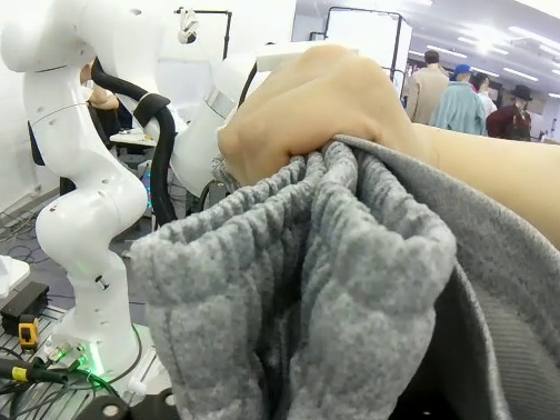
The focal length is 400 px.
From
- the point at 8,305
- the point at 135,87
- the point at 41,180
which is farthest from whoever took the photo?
the point at 41,180

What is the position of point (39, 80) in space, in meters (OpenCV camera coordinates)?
(-0.387, -0.216, 0.549)

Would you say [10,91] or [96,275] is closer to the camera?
[96,275]

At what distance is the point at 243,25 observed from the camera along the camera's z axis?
3.703 m

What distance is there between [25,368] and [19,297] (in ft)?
0.873

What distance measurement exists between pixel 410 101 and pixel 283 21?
5.059 feet

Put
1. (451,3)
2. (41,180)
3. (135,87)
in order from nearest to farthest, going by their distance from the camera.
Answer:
(135,87) → (41,180) → (451,3)

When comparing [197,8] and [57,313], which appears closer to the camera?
[57,313]

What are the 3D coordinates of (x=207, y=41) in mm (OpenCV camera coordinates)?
(-447, -1057, 2343)

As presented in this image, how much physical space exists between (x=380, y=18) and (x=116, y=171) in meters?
4.439

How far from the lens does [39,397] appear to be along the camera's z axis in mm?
622

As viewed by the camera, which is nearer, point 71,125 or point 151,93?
point 151,93

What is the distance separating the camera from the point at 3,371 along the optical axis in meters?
0.622

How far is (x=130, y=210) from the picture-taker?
68.3cm

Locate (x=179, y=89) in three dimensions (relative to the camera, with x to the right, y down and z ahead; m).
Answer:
(-0.595, -0.725, 2.285)

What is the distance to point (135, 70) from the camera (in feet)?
1.626

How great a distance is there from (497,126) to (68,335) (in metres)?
3.972

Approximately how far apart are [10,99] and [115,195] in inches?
108.51

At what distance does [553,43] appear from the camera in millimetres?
4242

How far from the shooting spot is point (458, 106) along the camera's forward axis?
3.498 metres

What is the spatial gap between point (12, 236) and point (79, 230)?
8.367ft

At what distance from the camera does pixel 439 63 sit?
3.887 metres

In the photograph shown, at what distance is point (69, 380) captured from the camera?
0.668 meters
